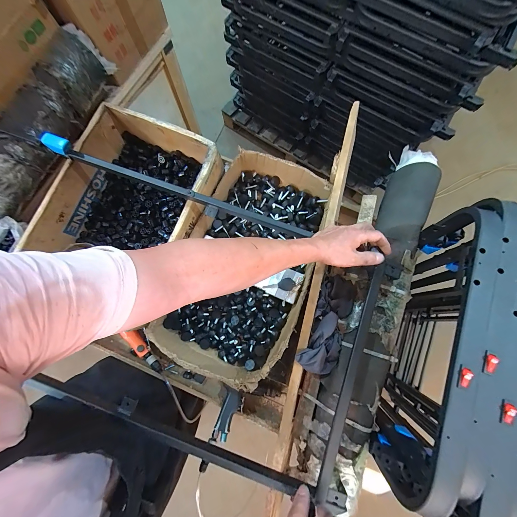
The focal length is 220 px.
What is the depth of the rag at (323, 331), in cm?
51.1
